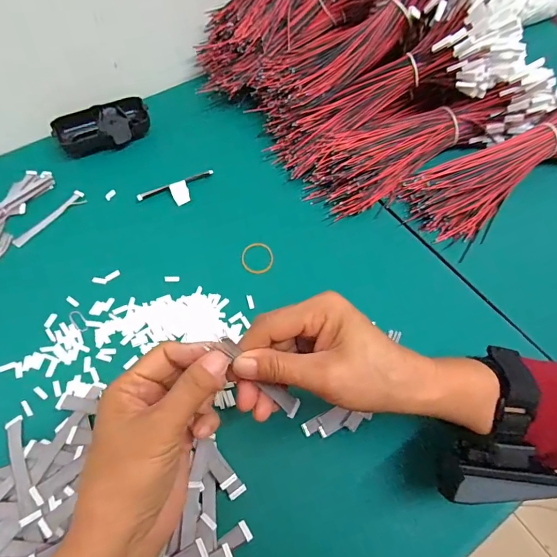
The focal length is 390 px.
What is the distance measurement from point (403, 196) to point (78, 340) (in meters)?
0.362

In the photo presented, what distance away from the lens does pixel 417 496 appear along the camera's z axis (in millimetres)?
288

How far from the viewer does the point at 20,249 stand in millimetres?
399

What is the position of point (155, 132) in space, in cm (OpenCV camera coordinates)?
(-15.3, -18.0, 48.5)

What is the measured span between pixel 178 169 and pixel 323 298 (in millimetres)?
299

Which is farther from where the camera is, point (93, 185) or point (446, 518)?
point (93, 185)

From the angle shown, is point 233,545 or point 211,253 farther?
point 211,253

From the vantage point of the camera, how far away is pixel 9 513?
0.258 metres

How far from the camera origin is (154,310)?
0.360 m

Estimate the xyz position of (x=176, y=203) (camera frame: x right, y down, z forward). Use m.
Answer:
(-0.114, -0.083, 0.431)

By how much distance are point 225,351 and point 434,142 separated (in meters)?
0.352

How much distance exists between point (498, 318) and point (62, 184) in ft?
1.585

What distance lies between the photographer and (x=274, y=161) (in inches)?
18.20

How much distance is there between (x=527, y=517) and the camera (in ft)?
3.065

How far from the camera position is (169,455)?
0.645 feet

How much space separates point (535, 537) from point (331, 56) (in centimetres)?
114.3

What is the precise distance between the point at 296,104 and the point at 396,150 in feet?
0.416

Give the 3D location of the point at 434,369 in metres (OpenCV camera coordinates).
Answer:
(0.097, 0.057, 0.243)

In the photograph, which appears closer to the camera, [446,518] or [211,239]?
[446,518]

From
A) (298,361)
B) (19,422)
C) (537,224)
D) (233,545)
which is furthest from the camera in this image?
(537,224)

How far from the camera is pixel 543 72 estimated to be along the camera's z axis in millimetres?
445

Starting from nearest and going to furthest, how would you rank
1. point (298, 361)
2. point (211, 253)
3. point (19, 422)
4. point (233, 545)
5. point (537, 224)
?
point (298, 361) < point (233, 545) < point (19, 422) < point (211, 253) < point (537, 224)

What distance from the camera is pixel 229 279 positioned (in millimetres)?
389
